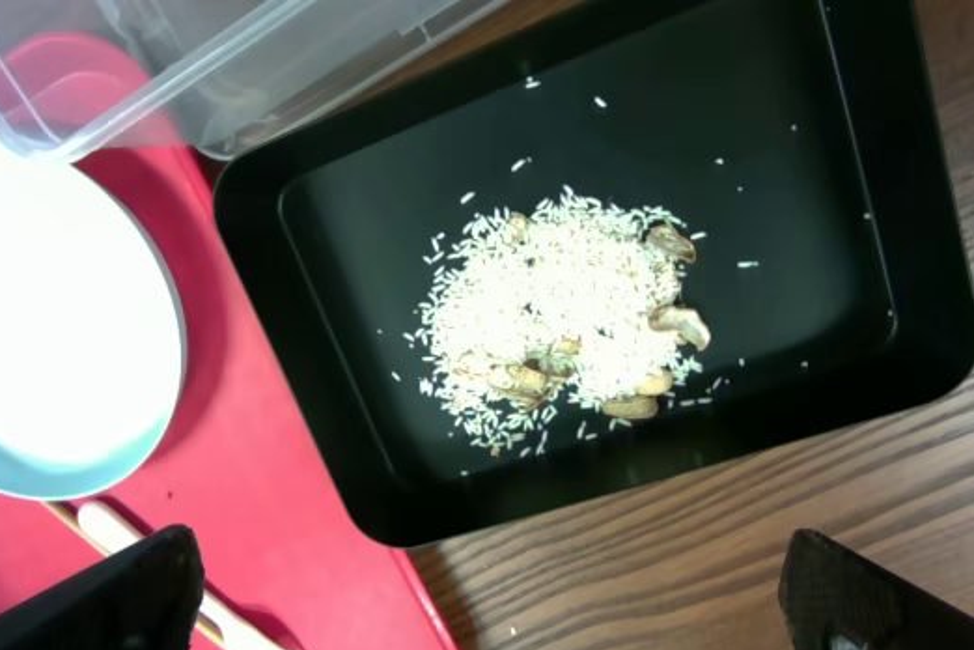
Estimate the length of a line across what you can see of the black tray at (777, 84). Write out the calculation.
Physical size ≈ 27.2 cm
Opposite edges: (272, 342), (938, 149)
Size in pixels = √((938 − 272)² + (342 − 149)²) = 693 px
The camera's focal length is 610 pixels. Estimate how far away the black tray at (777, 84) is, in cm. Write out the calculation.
Distance from the camera = focal length × physical size ÷ size in pixels = 610 × 27.2 ÷ 693 = 23.9 cm
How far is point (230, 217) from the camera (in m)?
0.255
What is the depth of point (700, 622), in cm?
31.4
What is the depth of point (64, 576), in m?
0.354
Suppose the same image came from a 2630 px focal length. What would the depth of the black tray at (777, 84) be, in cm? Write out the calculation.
Distance from the camera = focal length × physical size ÷ size in pixels = 2630 × 27.2 ÷ 693 = 103.2 cm
